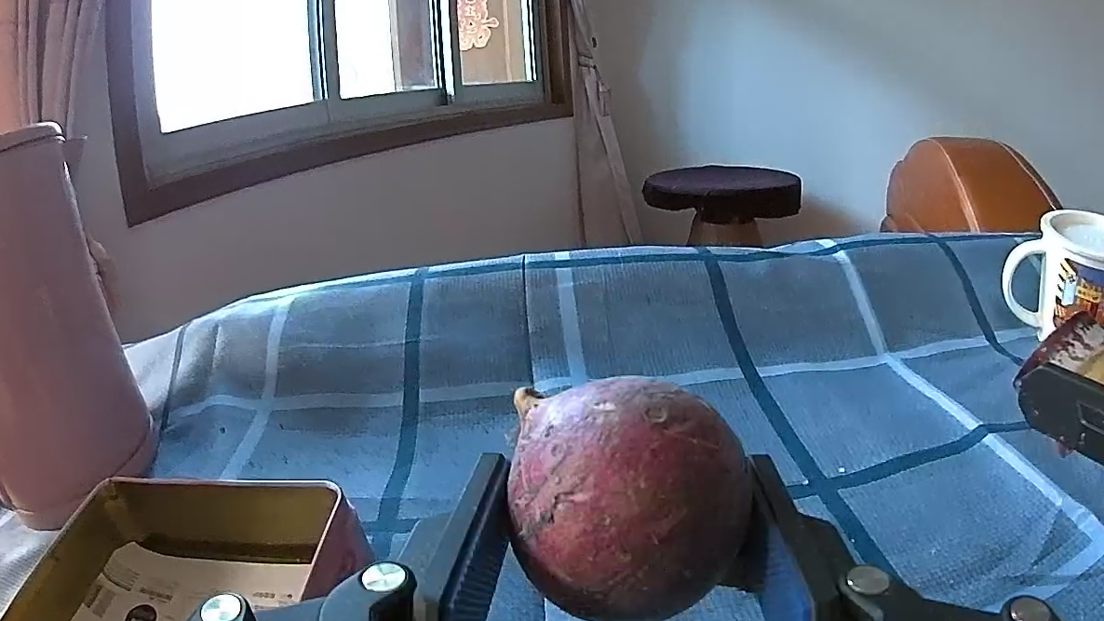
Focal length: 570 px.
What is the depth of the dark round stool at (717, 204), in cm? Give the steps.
True size ~ 58.4 cm
Edge pixels: (646, 203), (800, 207)
Size in pixels = sqrt((800 - 646)**2 + (207 - 203)**2) = 154 px
Depth = focal length * true size / size in pixels = 570 * 58.4 / 154 = 216.2 cm
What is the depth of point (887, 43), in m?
2.05
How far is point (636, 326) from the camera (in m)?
0.37
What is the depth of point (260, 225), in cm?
106.3
